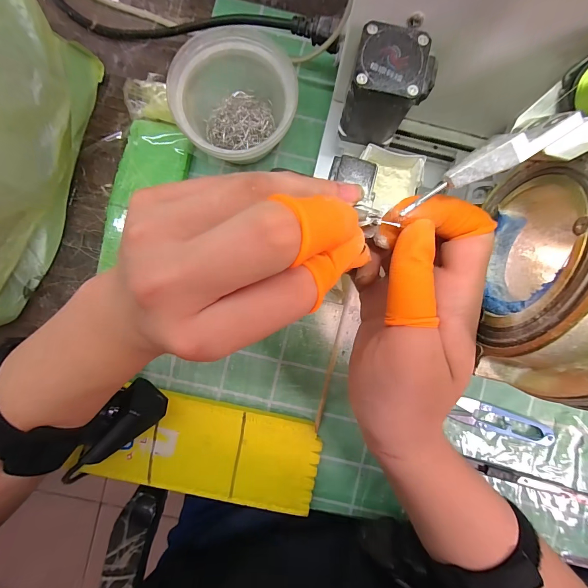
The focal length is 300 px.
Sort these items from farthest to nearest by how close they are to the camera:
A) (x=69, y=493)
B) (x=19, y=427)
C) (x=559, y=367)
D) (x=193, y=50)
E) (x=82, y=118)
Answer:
(x=69, y=493) > (x=82, y=118) > (x=193, y=50) > (x=19, y=427) > (x=559, y=367)

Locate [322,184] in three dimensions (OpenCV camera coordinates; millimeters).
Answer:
(13, -48, 132)

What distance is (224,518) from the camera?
31.0cm

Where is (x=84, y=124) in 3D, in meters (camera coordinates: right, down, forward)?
(-0.190, -0.154, 0.274)

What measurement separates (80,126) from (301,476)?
0.367 metres

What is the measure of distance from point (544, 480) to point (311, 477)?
22.0cm

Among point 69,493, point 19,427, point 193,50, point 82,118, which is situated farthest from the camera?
point 69,493

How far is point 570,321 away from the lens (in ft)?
0.341

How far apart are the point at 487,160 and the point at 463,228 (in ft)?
0.118

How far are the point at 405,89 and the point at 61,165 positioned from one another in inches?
10.84

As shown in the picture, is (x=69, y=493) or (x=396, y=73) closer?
(x=396, y=73)

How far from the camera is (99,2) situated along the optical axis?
28.5cm

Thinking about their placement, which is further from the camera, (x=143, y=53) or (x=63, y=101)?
(x=143, y=53)

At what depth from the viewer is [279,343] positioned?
28.1 cm

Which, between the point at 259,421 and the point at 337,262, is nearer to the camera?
the point at 337,262

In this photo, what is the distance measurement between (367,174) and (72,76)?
264 mm

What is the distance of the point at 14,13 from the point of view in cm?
20.3

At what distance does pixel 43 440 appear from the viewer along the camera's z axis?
17.3 centimetres

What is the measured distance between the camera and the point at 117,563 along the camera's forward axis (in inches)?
12.36

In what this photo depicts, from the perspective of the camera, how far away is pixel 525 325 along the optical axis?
0.123m

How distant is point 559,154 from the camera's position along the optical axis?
114mm

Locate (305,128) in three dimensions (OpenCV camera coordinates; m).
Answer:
(0.011, -0.158, 0.288)

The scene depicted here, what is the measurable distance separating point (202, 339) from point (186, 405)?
182 mm
